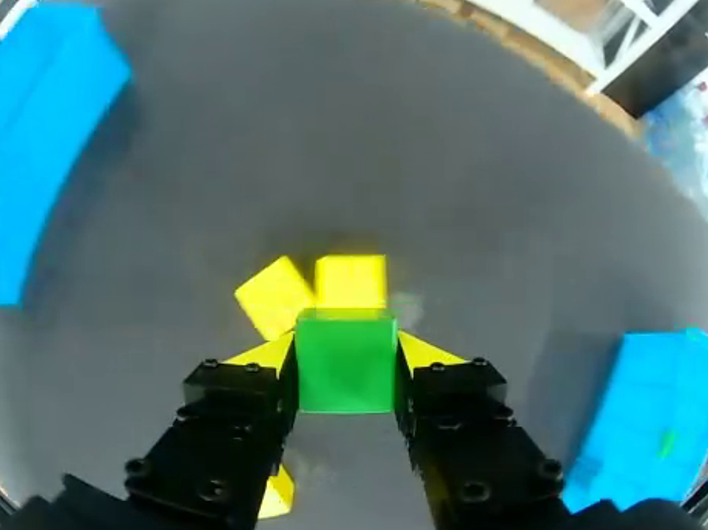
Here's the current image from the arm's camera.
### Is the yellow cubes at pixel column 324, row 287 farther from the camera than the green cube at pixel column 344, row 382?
yes

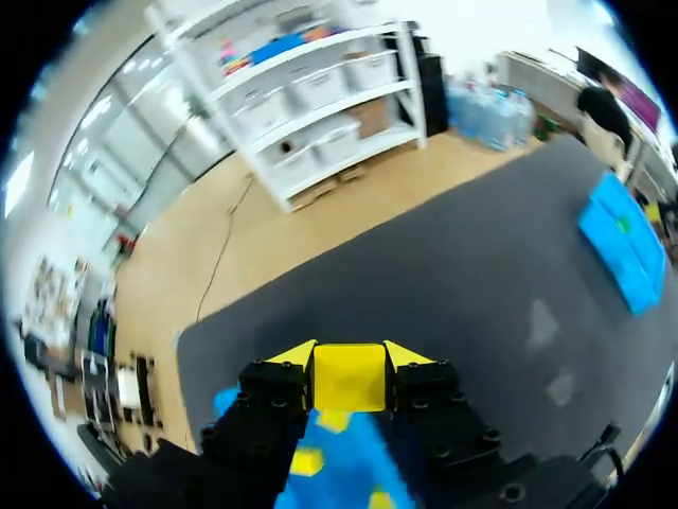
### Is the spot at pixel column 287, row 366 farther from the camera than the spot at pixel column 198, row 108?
no

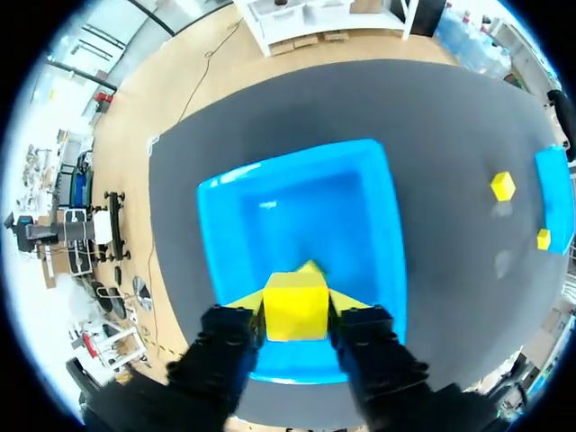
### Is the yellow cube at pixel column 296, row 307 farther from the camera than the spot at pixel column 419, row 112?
no

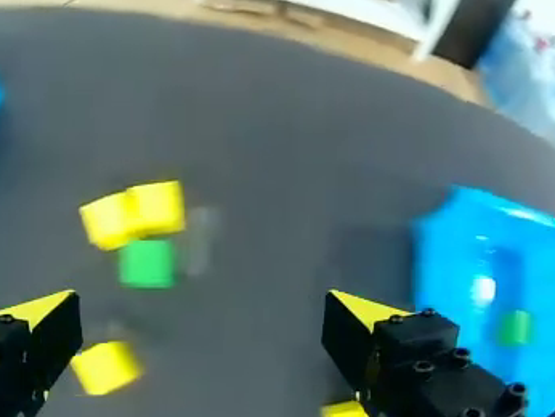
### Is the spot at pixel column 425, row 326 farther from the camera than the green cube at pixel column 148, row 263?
no

